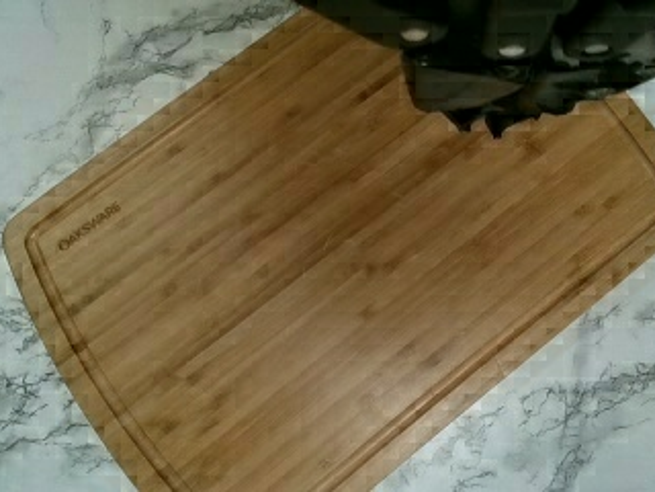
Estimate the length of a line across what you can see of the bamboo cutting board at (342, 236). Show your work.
Physical size ≈ 29.3 cm
Opposite edges: (221, 68), (466, 407)
Apparent size = √((466 − 221)² + (407 − 68)²) = 418 px
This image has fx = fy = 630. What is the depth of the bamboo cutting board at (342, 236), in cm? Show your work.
Distance from the camera = focal length × physical size / apparent size = 630 × 29.3 / 418 = 44.2 cm
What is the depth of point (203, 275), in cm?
42.9
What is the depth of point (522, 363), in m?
0.425
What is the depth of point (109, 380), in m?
0.417
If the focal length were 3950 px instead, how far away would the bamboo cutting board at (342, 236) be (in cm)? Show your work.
Distance from the camera = focal length × physical size / apparent size = 3950 × 29.3 / 418 = 276.9 cm
